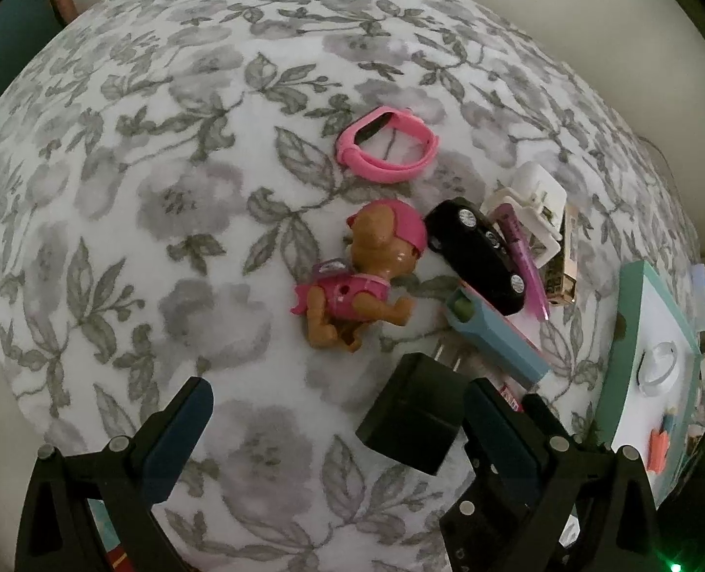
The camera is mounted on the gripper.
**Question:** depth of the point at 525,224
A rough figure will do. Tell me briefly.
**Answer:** It's 15 cm away.

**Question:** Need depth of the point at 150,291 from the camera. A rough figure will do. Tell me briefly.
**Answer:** It's about 14 cm away.

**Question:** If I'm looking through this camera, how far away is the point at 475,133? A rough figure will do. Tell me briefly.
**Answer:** Around 19 cm.

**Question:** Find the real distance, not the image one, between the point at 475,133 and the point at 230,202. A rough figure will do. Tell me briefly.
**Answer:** It comes to 18 cm.

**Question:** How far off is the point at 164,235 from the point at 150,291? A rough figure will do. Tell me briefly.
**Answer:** I get 3 cm.

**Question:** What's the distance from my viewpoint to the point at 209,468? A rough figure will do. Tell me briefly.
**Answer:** About 13 cm from the camera.

